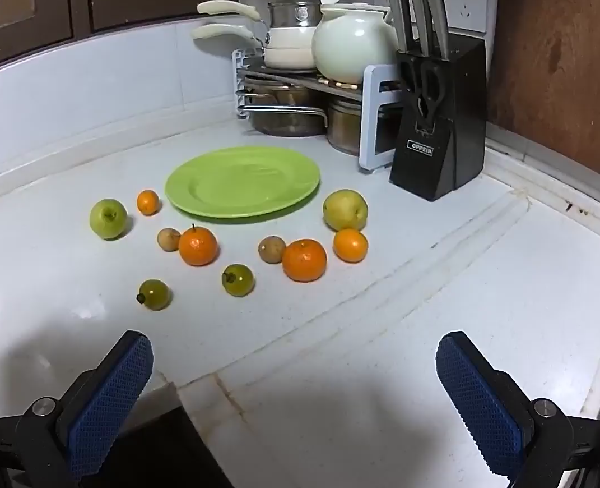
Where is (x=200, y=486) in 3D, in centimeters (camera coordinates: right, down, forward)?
(-6.8, 16.9, 19.0)

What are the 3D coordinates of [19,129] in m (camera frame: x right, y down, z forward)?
(-0.553, -0.219, 0.486)

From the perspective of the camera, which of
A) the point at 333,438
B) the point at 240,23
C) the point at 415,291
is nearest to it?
the point at 333,438

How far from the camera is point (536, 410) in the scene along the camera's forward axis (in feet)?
0.211

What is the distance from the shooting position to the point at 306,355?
0.877ft

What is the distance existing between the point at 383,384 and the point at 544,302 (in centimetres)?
21.1

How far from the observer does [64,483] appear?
0.138 feet

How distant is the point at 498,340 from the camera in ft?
0.880

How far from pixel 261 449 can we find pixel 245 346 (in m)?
0.092

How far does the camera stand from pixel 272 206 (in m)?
0.415

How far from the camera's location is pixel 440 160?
1.405ft

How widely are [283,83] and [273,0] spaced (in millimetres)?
260

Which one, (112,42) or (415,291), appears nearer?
(415,291)

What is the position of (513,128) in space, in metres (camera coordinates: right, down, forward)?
(0.343, -0.181, 0.453)

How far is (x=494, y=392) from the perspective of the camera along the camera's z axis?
0.072 metres

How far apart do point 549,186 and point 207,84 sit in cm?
71.8

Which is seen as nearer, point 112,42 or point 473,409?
point 473,409

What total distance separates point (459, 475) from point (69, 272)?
428 mm

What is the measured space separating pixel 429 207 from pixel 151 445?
42.8 cm

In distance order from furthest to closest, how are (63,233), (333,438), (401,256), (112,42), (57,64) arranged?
(112,42), (57,64), (63,233), (401,256), (333,438)

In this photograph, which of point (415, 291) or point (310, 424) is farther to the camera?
point (415, 291)

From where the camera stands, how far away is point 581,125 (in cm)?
35.2

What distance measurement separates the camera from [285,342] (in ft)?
0.911
